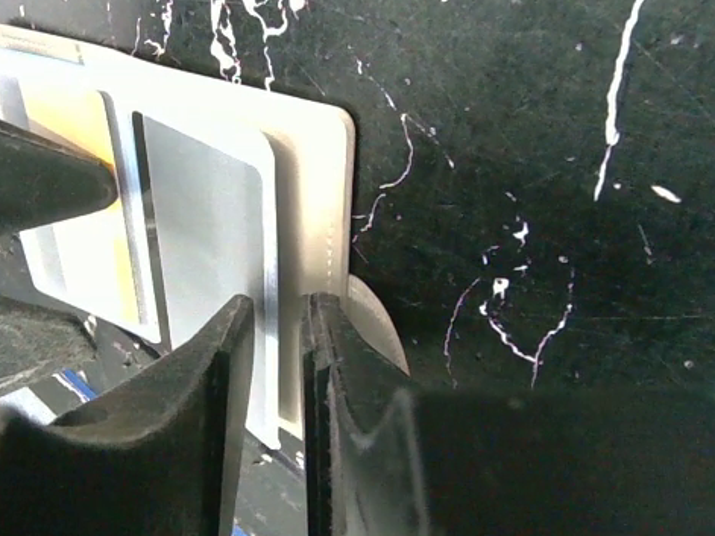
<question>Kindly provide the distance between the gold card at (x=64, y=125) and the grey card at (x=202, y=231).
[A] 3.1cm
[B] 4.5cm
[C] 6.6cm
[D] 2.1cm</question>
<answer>[C] 6.6cm</answer>
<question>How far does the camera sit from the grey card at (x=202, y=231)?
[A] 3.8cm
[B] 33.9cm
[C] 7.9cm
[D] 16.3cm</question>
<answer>[D] 16.3cm</answer>
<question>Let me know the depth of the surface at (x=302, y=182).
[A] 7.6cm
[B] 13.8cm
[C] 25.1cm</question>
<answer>[B] 13.8cm</answer>
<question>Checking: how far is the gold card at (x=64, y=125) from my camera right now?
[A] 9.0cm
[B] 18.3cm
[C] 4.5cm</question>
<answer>[B] 18.3cm</answer>
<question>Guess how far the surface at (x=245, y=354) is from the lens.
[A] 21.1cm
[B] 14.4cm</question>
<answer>[B] 14.4cm</answer>
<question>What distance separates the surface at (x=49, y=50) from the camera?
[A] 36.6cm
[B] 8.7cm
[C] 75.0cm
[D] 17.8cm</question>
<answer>[D] 17.8cm</answer>
